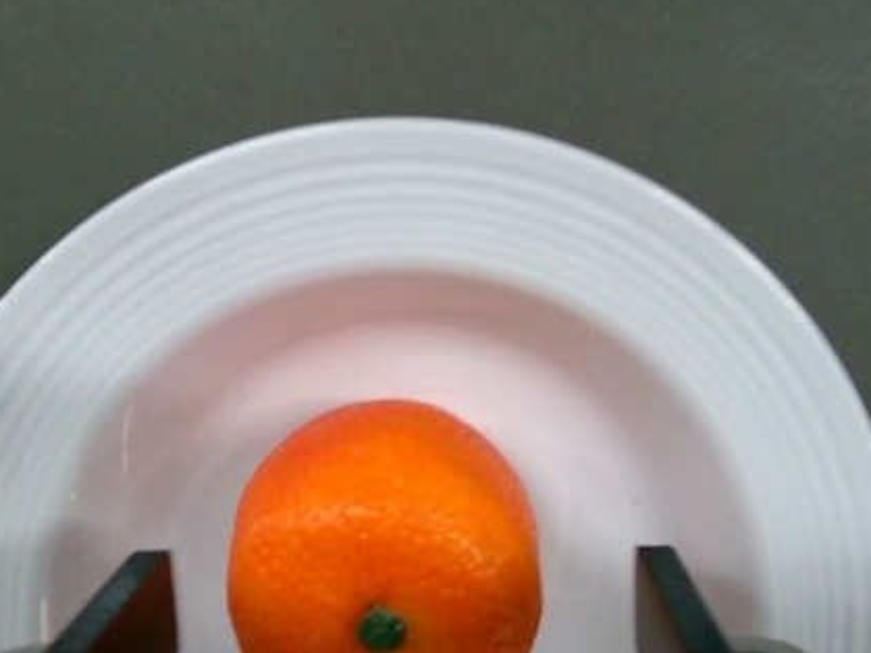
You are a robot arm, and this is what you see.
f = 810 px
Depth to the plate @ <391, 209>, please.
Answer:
17.3 cm
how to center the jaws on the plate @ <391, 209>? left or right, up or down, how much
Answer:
0.4 cm left / 8.0 cm up
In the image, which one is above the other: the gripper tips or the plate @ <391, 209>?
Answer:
the plate @ <391, 209>
